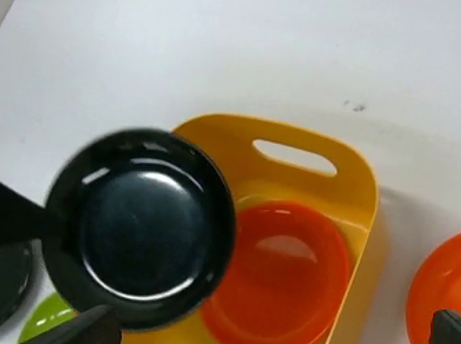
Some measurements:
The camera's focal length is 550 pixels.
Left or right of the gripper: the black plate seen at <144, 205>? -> Left
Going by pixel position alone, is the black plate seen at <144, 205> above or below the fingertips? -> Above
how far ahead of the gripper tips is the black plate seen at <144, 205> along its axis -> Approx. 195mm
